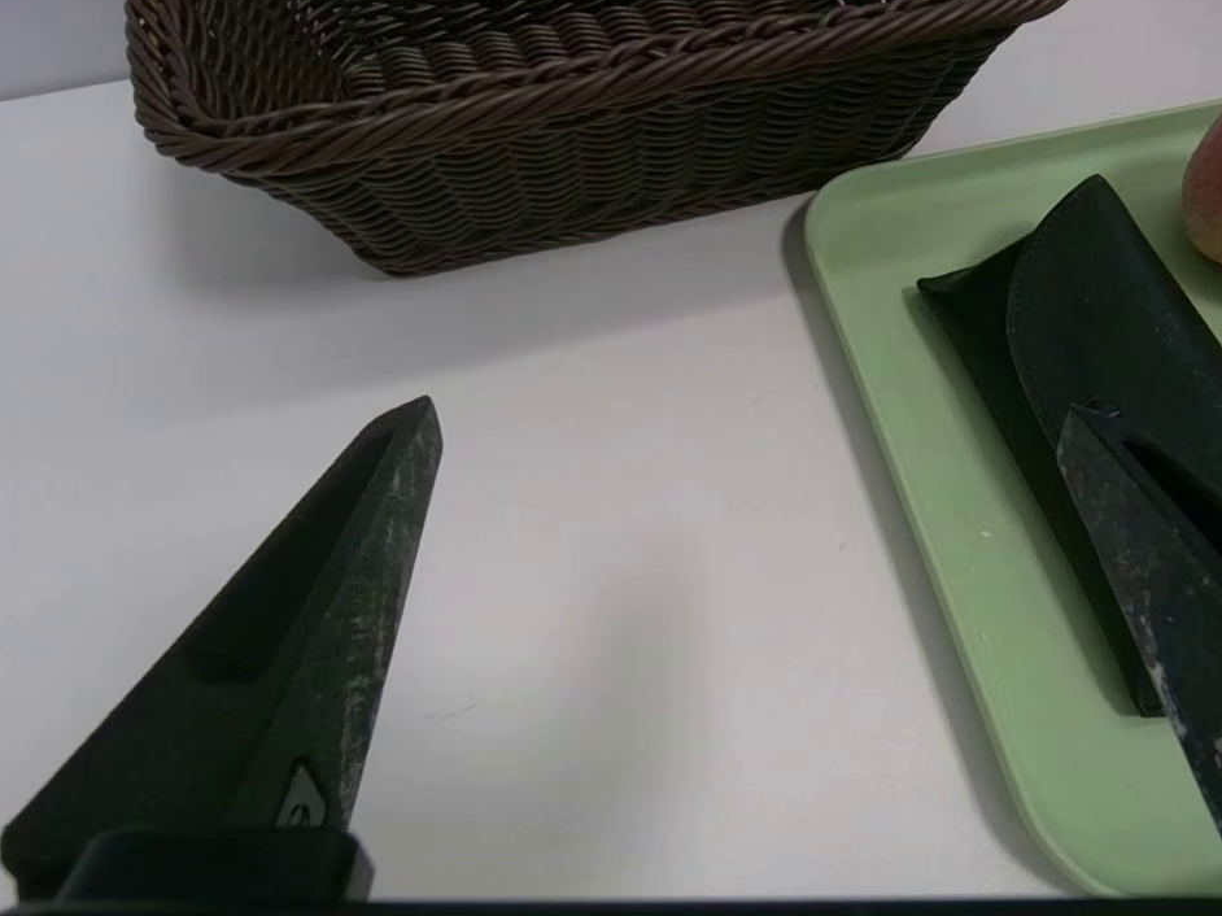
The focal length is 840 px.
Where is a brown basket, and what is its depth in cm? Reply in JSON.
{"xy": [484, 120], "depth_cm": 23.6}
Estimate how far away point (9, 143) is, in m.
0.388
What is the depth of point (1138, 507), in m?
0.099
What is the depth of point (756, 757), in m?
0.240
